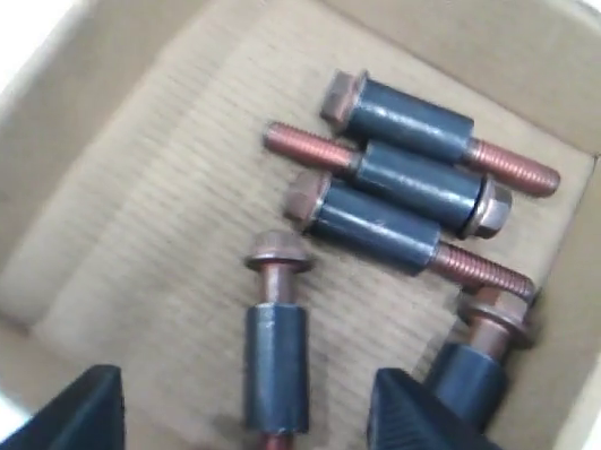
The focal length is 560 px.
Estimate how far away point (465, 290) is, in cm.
16.6
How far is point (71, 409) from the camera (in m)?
0.101
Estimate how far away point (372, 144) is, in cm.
16.1
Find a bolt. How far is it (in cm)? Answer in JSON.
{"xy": [363, 107], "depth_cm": 16.4}
